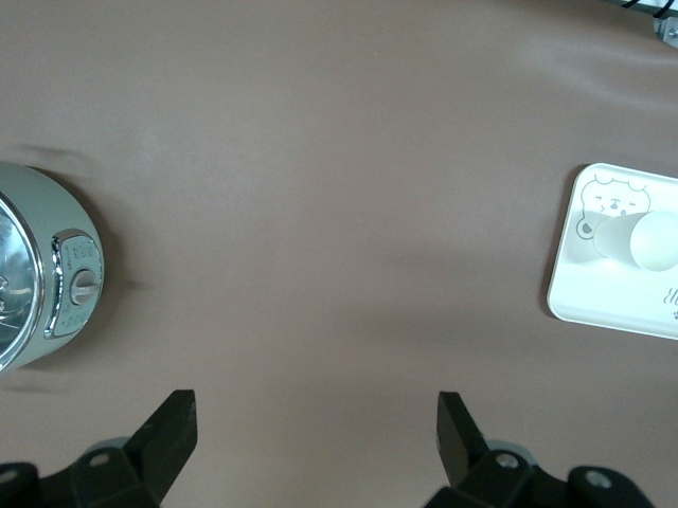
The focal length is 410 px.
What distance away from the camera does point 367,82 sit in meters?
0.533

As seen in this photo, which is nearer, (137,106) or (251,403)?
(137,106)

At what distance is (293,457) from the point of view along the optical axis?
582mm

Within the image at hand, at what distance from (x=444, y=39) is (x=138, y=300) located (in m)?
0.531

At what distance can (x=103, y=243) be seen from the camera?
0.535 meters

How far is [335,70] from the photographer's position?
0.529 meters

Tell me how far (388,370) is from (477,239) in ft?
0.724

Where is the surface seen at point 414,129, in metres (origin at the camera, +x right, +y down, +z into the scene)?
(0.096, -0.171, 0.544)

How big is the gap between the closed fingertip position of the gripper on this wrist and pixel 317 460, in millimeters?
479

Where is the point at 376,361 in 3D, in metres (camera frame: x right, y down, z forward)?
(0.048, 0.144, 0.575)

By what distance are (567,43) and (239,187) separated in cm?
47.6

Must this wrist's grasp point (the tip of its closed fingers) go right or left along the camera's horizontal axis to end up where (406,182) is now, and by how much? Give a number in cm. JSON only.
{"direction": "right", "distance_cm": 9.6}

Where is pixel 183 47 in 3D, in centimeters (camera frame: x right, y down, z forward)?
(-20.0, -26.8, 51.5)

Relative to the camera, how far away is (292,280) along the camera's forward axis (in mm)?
555

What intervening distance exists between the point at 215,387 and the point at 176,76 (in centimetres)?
41.4

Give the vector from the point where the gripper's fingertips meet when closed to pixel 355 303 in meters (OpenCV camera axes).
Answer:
(0.028, -0.001, 0.400)

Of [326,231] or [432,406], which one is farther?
[432,406]

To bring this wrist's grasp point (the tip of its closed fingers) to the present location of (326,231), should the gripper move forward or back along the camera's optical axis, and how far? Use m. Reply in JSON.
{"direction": "forward", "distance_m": 0.387}

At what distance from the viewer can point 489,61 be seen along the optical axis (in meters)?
0.540

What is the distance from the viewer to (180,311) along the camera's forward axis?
551 millimetres

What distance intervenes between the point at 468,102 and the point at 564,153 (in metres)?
0.151

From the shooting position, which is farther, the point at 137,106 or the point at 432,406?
the point at 432,406

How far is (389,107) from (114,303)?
17.61 inches

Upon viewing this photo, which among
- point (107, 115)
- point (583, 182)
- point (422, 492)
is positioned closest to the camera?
point (107, 115)

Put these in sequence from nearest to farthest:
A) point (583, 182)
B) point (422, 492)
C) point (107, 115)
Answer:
point (107, 115), point (583, 182), point (422, 492)

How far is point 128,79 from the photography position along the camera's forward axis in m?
0.515

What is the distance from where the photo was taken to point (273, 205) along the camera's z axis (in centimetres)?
54.3
